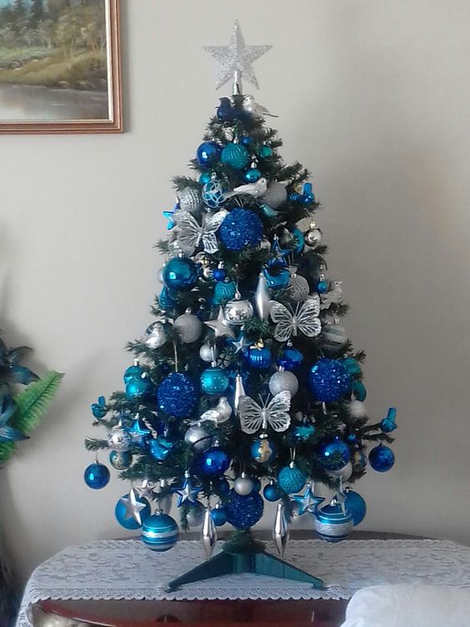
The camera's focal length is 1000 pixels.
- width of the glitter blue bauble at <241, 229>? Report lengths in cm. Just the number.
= 7
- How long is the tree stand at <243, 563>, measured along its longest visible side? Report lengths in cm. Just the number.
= 27
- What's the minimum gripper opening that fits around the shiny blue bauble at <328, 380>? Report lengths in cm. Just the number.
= 8
